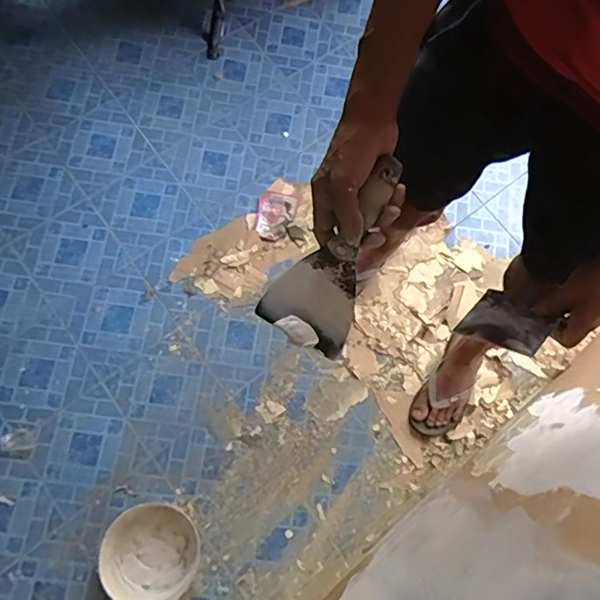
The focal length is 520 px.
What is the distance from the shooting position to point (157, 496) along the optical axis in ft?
3.872

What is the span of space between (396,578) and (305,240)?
2.419ft

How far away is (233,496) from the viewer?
3.885ft

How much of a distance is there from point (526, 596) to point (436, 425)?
56.9 cm

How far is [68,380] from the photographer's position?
4.052 ft

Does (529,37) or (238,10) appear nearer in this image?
(529,37)

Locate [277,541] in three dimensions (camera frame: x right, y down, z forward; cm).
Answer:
(-4.3, 50.9, 116.5)

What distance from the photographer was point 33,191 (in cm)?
133.7

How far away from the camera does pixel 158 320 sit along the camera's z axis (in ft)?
4.142

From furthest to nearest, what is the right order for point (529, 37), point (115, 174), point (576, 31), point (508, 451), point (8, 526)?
point (115, 174) → point (8, 526) → point (508, 451) → point (529, 37) → point (576, 31)

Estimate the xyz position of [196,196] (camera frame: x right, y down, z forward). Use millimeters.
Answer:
(-262, -269, 1340)

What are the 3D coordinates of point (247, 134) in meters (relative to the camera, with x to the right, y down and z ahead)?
(-0.137, -0.444, 1.371)

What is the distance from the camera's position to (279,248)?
1.296 m

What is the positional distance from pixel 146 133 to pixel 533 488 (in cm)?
119.4

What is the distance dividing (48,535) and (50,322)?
45.3cm

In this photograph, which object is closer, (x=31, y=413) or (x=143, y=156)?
(x=31, y=413)

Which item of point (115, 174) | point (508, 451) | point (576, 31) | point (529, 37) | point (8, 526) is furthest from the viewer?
point (115, 174)

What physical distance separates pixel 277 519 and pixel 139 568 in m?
0.289

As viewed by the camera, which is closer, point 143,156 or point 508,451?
point 508,451

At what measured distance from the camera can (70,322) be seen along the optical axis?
4.156 ft

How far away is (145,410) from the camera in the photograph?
122.2 cm

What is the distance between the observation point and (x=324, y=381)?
4.042 feet

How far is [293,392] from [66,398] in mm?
505
